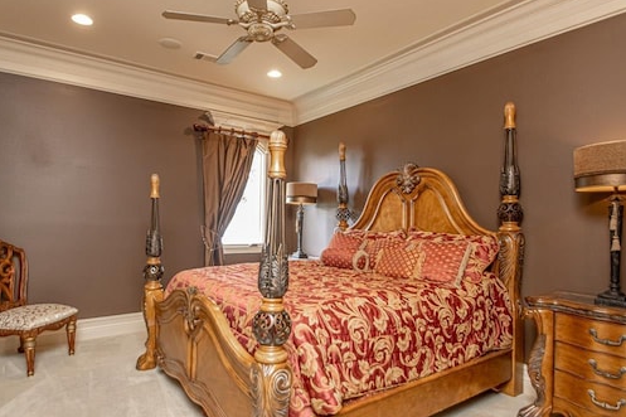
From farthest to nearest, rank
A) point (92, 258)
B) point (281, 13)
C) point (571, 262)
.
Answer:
1. point (92, 258)
2. point (571, 262)
3. point (281, 13)

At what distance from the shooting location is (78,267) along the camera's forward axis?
3678 millimetres

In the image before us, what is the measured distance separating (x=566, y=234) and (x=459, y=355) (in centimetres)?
121

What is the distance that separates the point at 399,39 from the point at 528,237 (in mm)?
2014

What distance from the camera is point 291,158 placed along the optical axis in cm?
558

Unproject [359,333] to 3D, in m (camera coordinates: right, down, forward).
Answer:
(0.23, 0.63, 1.93)

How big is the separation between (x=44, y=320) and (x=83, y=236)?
42.8 inches

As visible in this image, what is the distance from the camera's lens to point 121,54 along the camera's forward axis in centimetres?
367

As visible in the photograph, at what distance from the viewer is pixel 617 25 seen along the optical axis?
2.75 meters

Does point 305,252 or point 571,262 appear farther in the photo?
point 305,252

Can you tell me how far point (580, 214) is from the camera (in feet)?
9.26

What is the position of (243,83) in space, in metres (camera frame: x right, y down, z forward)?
(-0.85, -1.49, 4.54)

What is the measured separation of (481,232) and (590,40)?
1502 mm

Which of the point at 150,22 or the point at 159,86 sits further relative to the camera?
the point at 159,86

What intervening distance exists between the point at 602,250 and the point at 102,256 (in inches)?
170

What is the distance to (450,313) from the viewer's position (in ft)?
8.03

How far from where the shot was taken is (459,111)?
3.60 m

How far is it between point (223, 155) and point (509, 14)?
10.4 feet

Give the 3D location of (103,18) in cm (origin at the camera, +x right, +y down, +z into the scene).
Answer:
(-172, -156, 301)

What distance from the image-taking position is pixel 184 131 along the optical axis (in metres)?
4.48

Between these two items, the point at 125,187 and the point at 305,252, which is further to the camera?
the point at 305,252

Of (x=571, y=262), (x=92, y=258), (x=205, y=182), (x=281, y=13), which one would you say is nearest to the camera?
(x=281, y=13)

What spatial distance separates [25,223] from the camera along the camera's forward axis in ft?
11.2
